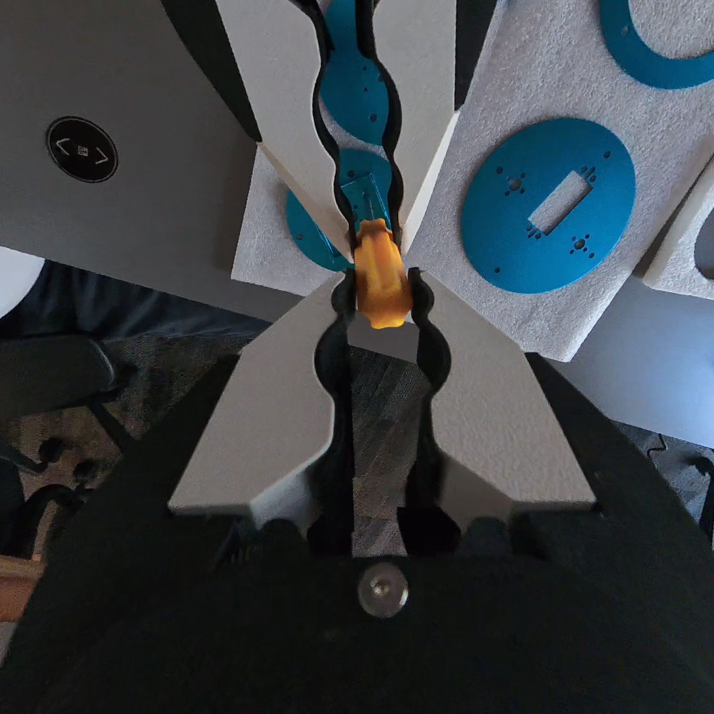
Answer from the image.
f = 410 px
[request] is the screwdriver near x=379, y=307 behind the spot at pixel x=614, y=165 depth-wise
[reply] No
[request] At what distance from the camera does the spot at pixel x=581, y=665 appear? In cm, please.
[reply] 4.7 centimeters
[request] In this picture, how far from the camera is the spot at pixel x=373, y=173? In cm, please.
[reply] 23.5 centimeters
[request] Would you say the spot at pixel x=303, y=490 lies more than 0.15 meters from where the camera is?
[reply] No
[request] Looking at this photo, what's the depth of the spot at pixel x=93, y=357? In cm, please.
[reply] 44.1 centimeters
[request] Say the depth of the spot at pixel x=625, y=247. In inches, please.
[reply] 10.7 inches
